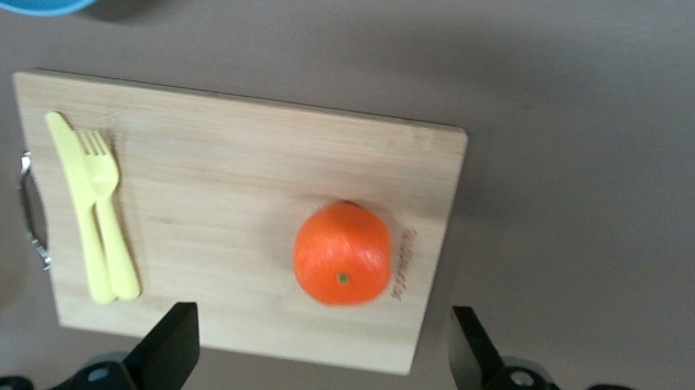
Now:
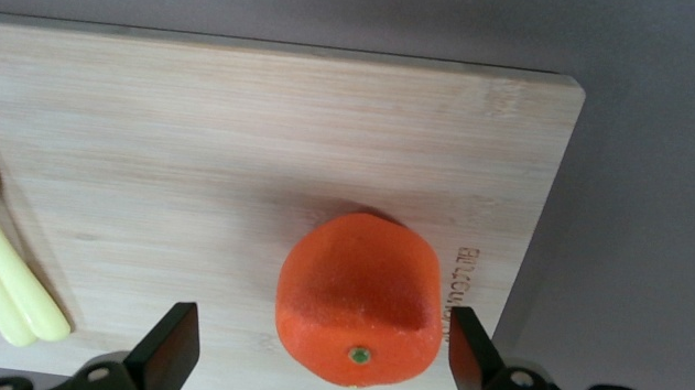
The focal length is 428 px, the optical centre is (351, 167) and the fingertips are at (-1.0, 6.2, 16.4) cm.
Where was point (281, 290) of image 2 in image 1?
[298, 243]
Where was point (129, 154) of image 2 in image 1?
[206, 166]
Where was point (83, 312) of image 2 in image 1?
[151, 278]
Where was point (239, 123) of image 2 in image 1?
[276, 149]
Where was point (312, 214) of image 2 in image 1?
[314, 206]
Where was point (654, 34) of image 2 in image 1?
[503, 105]
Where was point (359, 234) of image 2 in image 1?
[344, 211]
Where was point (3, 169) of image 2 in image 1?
[125, 173]
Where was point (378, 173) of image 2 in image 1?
[355, 180]
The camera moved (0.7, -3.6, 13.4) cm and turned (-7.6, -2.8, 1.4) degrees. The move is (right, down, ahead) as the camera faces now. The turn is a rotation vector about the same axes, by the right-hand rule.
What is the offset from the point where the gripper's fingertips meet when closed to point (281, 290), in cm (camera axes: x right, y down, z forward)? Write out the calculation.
In image 1: (298, 243)
Lens distortion: small
Corrected for the turn = (298, 243) rotated by (7.6, 2.8, -1.4) degrees = (321, 186)
Disparity in y = 186 - 290 = -104 px
Pixels from centre = 186 - 167 = 19 px
Depth = (focal length × move down - pixels from centre × move ahead) / disparity = (428 × (-3.6) - 19 × 13.4) / (-104) = (-1540.8 - 254.6) / (-104) = -1795.4 / (-104) = 17.3 cm
Right of the camera = (x - centre x) × depth / focal length = (281 - 351) × 17.3 / 428 = -2.8 cm
Down from the camera = (y - centre y) × depth / focal length = (290 - 167) × 17.3 / 428 = 5.0 cm
Offset = (right, down, depth) - fingertips = (-2.8, 5.0, 17.3) - (-1.0, 6.2, 16.4) = (-1.8, -1.2, 0.9) cm
Would the fingertips close on that exact spot? maybe
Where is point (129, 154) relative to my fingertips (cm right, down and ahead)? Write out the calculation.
In image 1: (206, 166)
Lens distortion: small
Corrected for the turn = (206, 166) rotated by (7.6, 2.8, -1.4) degrees = (227, 113)
Disparity in x = 227 - 129 = 98 px
Pixels from centre = 227 - 351 = -124 px
Depth = (focal length × move right - pixels from centre × move ahead) / disparity = (428 × 0.7 - (-124) × 13.4) / 98 = (299.6 - (-1661.6)) / 98 = 1961.2 / 98 = 20.0 cm
Right of the camera = (x - centre x) × depth / focal length = (129 - 351) × 20.0 / 428 = -10.4 cm
Down from the camera = (y - centre y) × depth / focal length = (154 - 167) × 20.0 / 428 = -0.6 cm
Offset = (right, down, depth) - fingertips = (-10.4, -0.6, 20.0) - (-1.0, 6.2, 16.4) = (-9.4, -6.8, 3.6) cm
Would the fingertips close on that exact spot? no
